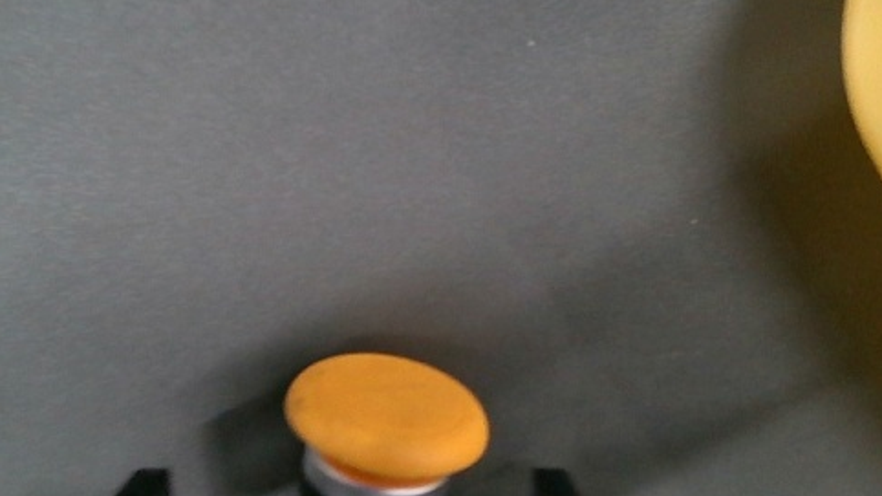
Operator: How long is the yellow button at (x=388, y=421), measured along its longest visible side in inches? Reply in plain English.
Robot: The real-world length of the yellow button at (x=388, y=421) comes to approximately 1.6 in.
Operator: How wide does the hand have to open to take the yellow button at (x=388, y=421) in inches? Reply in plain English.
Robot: The true width of the yellow button at (x=388, y=421) is 1.0 in.
